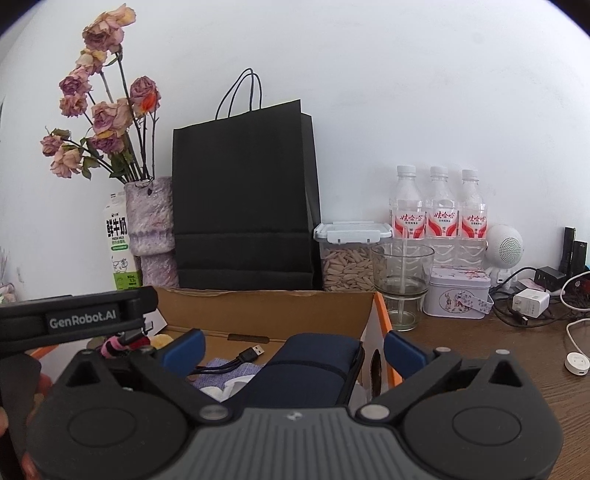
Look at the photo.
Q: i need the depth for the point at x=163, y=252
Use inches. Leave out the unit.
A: 19.2
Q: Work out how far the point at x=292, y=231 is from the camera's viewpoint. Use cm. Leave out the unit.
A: 40.8
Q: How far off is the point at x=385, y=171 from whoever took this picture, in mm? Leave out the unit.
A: 458
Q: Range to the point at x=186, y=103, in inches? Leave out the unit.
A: 19.6
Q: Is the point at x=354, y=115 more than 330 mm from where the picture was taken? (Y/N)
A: Y
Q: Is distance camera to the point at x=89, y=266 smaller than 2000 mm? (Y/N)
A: Y
